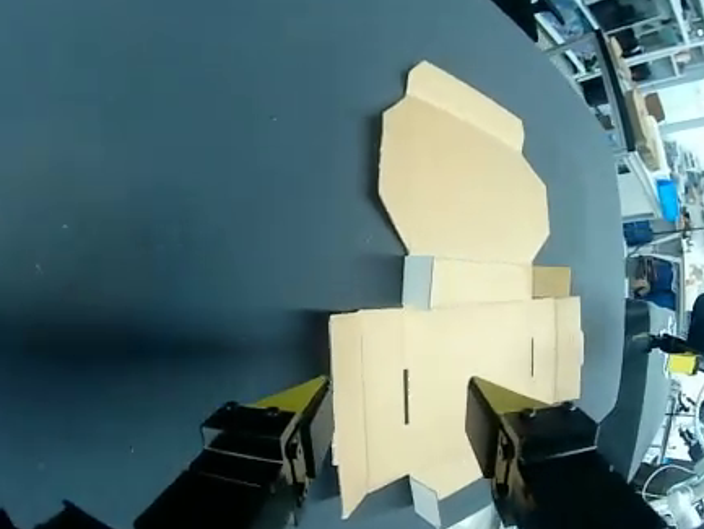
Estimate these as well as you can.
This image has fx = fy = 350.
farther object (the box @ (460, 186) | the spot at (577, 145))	The spot at (577, 145).
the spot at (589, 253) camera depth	47.3 cm.
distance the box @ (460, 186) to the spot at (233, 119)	20.6 cm.
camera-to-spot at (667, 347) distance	33.7 cm.
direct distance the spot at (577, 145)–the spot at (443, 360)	49.7 cm.
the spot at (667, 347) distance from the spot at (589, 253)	21.3 cm.
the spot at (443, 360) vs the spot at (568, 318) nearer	The spot at (443, 360).
